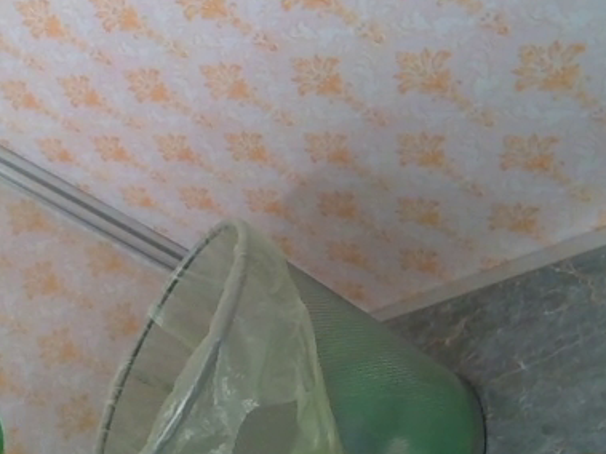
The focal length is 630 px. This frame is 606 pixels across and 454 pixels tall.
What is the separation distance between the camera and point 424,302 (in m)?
0.78

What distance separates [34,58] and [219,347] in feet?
1.37

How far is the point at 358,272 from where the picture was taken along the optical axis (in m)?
0.82

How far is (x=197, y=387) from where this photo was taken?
42.5 cm

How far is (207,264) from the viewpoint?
2.121 feet

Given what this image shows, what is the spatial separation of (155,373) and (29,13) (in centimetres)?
39.0

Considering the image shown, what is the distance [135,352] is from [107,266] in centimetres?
24.6

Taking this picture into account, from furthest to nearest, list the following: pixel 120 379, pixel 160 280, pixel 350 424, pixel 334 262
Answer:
pixel 160 280 > pixel 334 262 > pixel 120 379 > pixel 350 424

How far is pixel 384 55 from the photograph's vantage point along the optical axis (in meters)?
0.53

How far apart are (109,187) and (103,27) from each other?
0.29 metres

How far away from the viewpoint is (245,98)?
0.62m

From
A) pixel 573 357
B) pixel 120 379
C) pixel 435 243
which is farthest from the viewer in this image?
pixel 435 243

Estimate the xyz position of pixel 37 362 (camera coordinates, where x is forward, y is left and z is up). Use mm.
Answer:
(773, 343, -175)

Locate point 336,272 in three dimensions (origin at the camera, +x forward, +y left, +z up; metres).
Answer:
(0.842, -0.043, -0.061)

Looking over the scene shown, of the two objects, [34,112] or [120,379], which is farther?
[34,112]

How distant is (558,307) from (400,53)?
27.0 centimetres

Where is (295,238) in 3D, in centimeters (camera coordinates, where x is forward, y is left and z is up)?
(80.5, 1.2, -1.6)

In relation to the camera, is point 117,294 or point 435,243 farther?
point 117,294

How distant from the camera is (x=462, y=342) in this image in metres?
0.67

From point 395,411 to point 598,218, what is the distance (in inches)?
10.64

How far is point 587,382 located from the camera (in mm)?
515

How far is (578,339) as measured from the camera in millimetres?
548

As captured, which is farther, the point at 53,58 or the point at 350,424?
the point at 53,58
